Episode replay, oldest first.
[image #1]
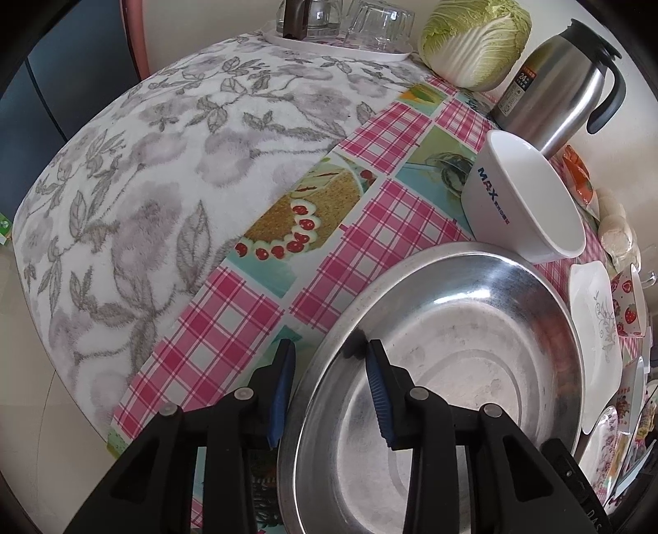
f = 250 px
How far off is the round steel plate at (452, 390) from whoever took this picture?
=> 0.130 m
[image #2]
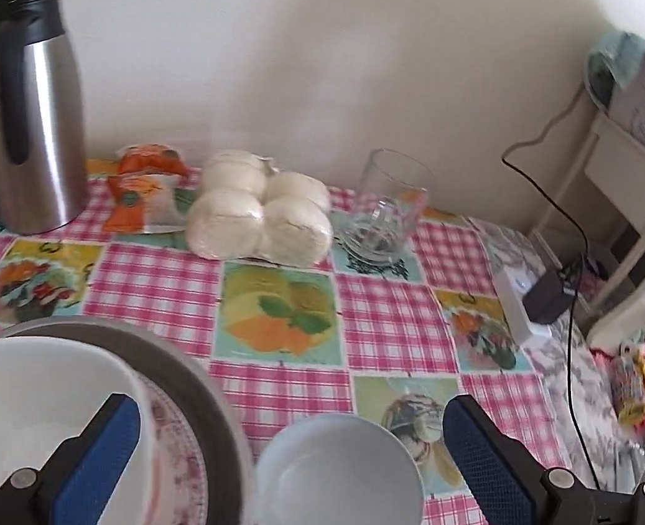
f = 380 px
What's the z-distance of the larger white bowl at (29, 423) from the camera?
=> 0.162 m
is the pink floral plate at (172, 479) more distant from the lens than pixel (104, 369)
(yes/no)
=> yes
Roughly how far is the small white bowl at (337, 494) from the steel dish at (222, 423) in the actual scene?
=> 0.096 m
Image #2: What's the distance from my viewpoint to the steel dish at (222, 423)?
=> 0.213 m
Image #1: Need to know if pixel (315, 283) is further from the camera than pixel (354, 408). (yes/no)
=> yes
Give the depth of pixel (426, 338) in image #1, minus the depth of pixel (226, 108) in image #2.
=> -0.361 m
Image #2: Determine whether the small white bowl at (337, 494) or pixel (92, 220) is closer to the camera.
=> the small white bowl at (337, 494)
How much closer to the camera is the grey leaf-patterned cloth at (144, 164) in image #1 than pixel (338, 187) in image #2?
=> 0.463 m
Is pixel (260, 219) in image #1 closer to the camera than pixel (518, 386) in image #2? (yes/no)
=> yes
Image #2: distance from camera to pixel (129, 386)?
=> 0.151 m
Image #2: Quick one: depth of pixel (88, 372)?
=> 0.159 m
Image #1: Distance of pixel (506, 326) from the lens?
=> 0.147 m
